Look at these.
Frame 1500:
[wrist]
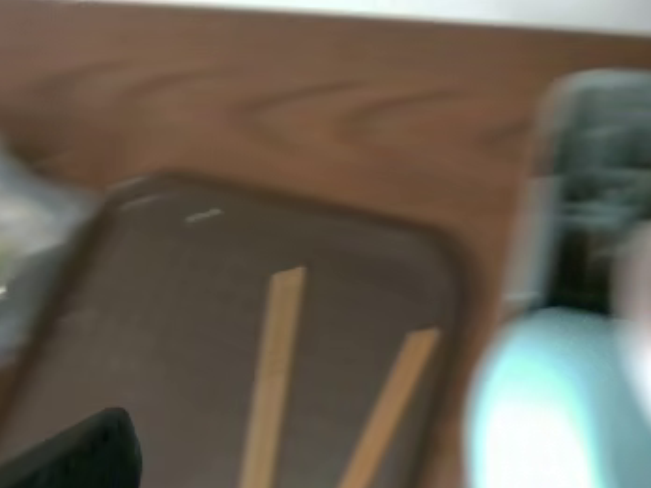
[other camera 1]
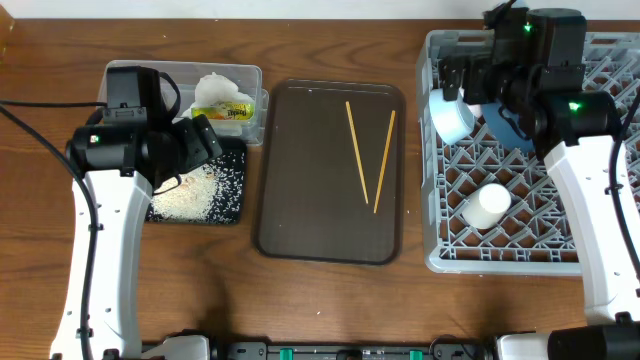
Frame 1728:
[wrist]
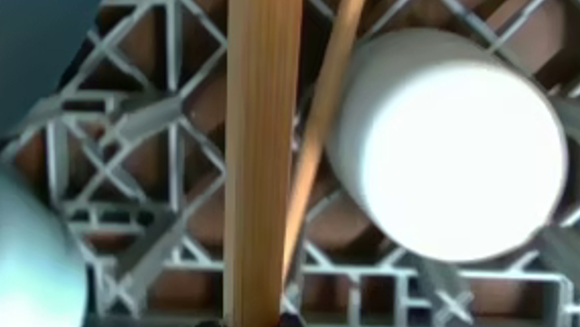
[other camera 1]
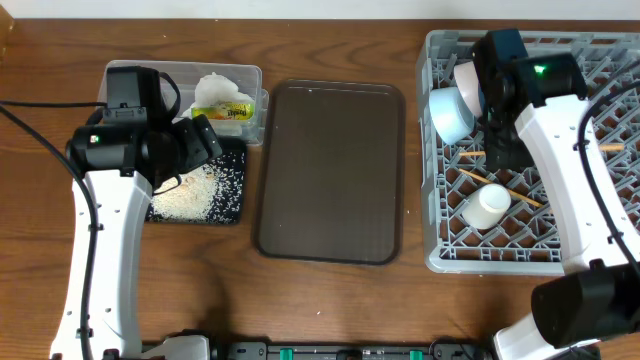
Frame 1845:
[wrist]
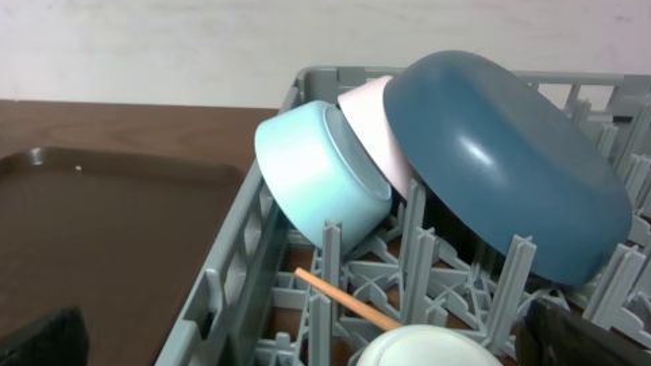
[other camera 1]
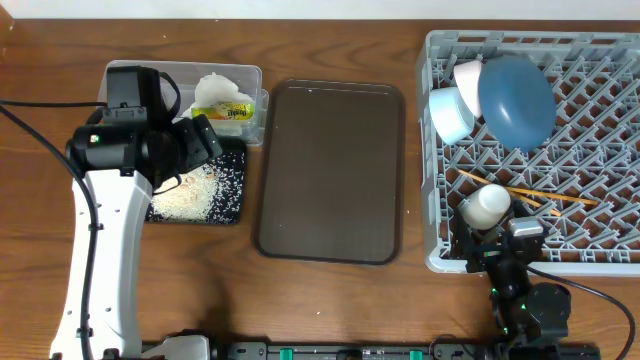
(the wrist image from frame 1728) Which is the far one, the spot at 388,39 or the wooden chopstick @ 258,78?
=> The spot at 388,39.
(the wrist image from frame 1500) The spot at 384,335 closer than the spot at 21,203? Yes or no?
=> Yes.
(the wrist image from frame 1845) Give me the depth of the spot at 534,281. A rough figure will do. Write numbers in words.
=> Three hundred twenty-three millimetres.
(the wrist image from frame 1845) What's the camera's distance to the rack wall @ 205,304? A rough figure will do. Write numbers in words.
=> Two hundred eight millimetres.
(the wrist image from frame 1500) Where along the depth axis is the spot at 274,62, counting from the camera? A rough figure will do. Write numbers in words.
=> Five hundred eighteen millimetres.
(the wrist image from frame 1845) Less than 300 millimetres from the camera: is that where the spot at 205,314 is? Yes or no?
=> Yes.
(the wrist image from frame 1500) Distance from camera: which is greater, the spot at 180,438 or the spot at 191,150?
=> The spot at 191,150.
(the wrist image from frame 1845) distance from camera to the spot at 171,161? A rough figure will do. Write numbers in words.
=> Four hundred eighty-five millimetres.
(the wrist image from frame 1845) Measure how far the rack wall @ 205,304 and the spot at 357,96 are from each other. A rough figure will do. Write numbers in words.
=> Two hundred fifteen millimetres.
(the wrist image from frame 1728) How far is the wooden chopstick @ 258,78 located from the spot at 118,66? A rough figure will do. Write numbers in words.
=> Two hundred twenty millimetres.
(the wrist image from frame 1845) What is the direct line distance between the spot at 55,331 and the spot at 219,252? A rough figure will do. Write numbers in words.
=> One hundred forty-three millimetres.
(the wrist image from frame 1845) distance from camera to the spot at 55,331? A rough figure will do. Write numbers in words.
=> Eighty-one millimetres.
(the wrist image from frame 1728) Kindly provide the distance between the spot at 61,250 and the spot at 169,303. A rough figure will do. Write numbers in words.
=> Seventy-seven millimetres.
